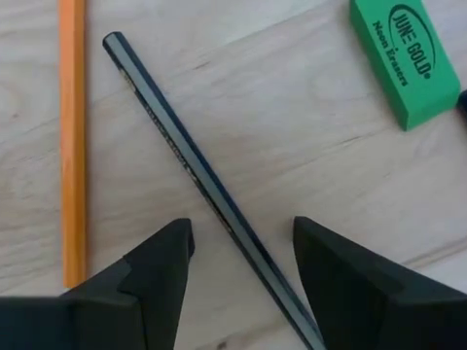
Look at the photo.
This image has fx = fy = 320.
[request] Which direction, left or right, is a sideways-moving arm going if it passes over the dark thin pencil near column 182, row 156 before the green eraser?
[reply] right
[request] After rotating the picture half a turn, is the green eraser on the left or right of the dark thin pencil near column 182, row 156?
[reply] left
